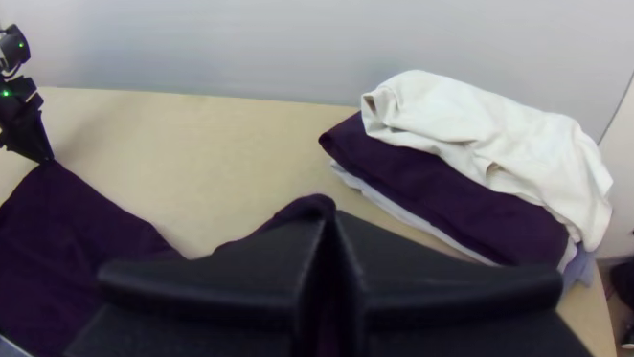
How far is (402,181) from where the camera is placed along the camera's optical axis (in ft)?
1.100

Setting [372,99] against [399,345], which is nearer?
[399,345]

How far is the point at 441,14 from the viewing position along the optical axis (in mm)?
494

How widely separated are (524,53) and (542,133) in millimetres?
324

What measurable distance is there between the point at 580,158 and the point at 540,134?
0.055 metres

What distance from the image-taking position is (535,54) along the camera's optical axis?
1.649ft

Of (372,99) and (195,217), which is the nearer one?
(372,99)

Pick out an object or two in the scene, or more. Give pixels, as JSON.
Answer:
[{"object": "cloth", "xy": [316, 205]}]

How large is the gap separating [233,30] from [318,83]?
0.204 metres

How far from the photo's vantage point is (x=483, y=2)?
0.459 metres

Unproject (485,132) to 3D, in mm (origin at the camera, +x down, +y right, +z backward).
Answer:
(-41, 162, -286)

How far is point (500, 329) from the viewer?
0.128ft

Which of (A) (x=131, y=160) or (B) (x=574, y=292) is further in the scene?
(A) (x=131, y=160)

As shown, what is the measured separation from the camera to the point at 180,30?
59.6 centimetres

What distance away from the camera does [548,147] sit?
27.7 cm

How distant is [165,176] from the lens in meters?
0.427

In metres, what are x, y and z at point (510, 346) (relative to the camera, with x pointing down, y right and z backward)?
(0.024, 0.026, -0.035)

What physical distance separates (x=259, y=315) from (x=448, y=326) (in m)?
0.026
